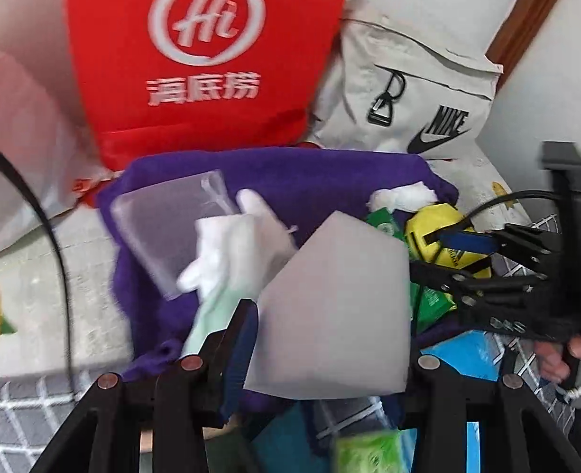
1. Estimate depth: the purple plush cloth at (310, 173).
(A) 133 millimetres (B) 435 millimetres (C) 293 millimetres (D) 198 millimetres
C
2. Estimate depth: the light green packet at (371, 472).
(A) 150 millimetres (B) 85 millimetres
A
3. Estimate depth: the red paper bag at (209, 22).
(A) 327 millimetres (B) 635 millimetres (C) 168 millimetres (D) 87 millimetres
C
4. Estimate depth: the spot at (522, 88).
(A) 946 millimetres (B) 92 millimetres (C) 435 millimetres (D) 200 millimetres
C
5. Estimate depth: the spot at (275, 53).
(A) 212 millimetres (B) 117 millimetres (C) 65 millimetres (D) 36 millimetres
A
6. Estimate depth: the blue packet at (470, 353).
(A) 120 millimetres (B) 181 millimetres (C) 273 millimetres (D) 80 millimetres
B
